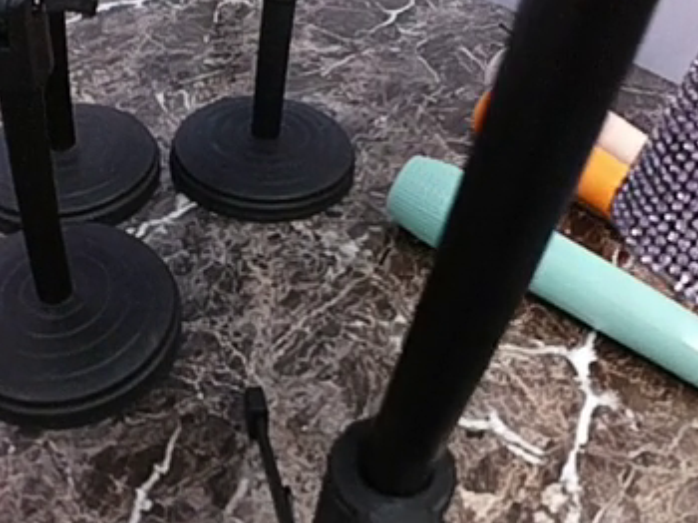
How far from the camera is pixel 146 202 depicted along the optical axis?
364mm

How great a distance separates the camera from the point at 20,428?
0.254 m

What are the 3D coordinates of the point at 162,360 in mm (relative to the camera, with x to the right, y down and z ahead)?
(-79, 41, 280)

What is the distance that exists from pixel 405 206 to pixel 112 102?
8.48 inches

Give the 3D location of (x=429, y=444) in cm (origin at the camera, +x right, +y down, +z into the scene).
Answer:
(1.0, 2.3, 8.4)

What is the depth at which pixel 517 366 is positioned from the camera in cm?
31.8

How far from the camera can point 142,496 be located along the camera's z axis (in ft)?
0.799

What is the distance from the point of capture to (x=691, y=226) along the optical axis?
0.079m

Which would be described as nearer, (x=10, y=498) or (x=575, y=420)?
(x=10, y=498)

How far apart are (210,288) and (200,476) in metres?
0.101

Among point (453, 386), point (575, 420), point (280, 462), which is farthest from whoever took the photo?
point (575, 420)

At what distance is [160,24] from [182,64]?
0.075m

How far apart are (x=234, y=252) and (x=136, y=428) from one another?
4.43 inches

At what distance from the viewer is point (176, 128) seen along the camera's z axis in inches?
16.42

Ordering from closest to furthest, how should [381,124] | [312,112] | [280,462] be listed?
[280,462]
[312,112]
[381,124]

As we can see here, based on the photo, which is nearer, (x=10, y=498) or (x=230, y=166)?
(x=10, y=498)

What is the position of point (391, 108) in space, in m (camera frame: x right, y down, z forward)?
(0.030, -0.107, 0.472)

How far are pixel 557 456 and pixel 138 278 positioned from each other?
0.665 feet

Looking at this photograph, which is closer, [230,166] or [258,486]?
[258,486]

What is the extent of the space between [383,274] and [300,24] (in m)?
0.294

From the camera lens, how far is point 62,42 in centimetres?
30.9

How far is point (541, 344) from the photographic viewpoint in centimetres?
33.2

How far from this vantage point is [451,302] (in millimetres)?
71
